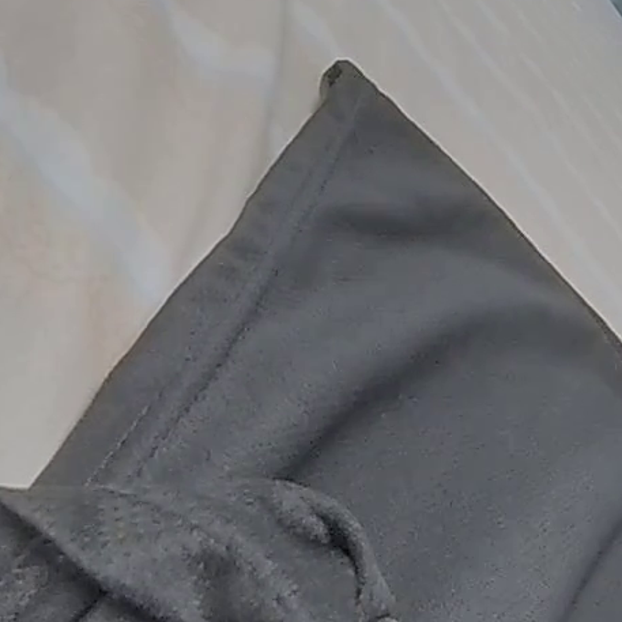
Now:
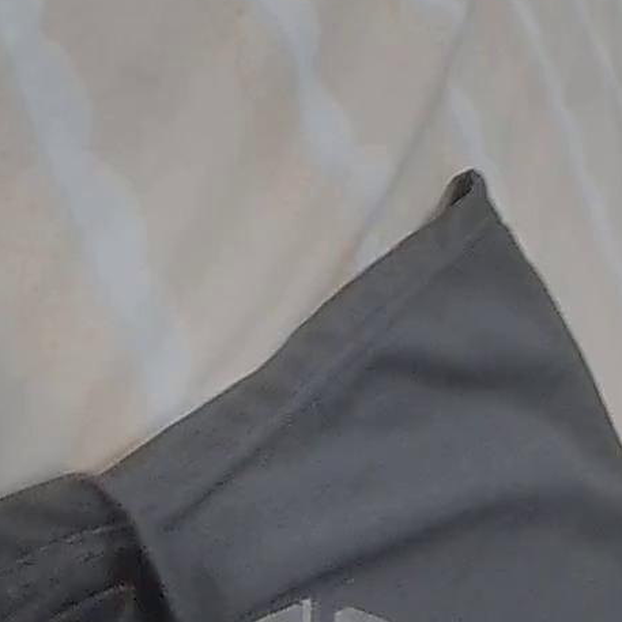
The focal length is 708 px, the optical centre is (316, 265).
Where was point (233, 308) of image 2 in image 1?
[184, 200]
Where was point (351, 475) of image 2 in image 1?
[343, 317]
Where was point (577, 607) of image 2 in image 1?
[578, 408]
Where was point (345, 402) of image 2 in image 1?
[311, 258]
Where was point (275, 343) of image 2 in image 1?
[231, 224]
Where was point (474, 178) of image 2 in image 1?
[343, 66]
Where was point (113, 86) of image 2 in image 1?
[14, 36]
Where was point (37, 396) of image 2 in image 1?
[42, 304]
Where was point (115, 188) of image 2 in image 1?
[46, 117]
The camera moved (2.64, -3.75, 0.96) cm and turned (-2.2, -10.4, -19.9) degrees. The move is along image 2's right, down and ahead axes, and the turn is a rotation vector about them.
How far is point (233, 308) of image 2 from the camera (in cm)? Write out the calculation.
In image 1: (184, 200)
Lens distortion: small
Corrected for the turn = (184, 200) rotated by (2.2, 10.4, 19.9) degrees = (345, 155)
Shift in y = 155 - 308 = -153 px
Pixels from centre = 155 - 265 = -110 px
Depth = (focal length * move down - pixels from centre * move ahead) / shift = (708 * (-3.75) - (-110) * 0.96) / (-153) = (-2655 - (-105.6)) / (-153) = -2549.4 / (-153) = 16.7 cm
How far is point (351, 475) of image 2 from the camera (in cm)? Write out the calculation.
In image 1: (343, 317)
Lens distortion: small
Corrected for the turn = (343, 317) rotated by (2.2, 10.4, 19.9) degrees = (456, 320)
Shift in y = 320 - 475 = -155 px
Pixels from centre = 320 - 265 = 55 px
Depth = (focal length * move down - pixels from centre * move ahead) / shift = (708 * (-3.75) - 55 * 0.96) / (-155) = (-2655 - 52.8) / (-155) = -2707.8 / (-155) = 17.5 cm
